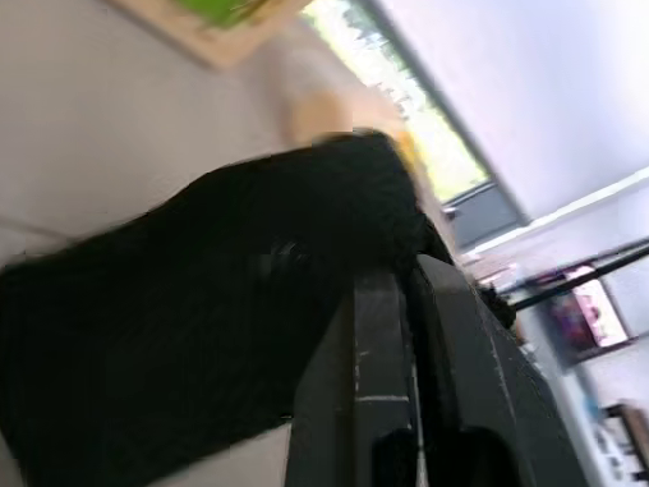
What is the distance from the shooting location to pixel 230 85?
390 millimetres

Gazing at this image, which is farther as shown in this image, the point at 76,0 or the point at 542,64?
the point at 542,64

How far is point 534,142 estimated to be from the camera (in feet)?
3.699

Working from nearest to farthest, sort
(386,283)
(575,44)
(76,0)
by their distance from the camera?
(386,283), (76,0), (575,44)

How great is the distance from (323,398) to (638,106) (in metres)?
1.264

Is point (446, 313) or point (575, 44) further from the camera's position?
point (575, 44)

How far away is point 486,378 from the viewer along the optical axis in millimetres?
64

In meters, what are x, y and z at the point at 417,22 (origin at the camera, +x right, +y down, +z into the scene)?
(0.147, -0.352, 0.792)

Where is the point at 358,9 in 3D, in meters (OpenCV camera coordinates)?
(0.051, -0.352, 0.753)

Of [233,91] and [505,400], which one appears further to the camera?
[233,91]

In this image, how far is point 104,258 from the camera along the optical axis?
0.151 m

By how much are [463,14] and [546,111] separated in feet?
1.173

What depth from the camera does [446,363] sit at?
2.57 inches

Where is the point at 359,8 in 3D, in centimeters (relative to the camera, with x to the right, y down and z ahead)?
(5.3, -35.3, 75.1)

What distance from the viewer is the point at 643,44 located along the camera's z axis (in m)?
0.903

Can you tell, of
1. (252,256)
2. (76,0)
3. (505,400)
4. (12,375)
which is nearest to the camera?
(505,400)

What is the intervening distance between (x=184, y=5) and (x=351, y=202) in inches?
9.49

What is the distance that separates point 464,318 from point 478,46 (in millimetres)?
884

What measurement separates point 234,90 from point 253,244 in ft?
1.005

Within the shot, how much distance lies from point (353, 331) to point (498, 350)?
0.066ft

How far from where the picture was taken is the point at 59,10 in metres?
0.263

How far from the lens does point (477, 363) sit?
6.6 cm

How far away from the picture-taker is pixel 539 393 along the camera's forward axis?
2.56 inches
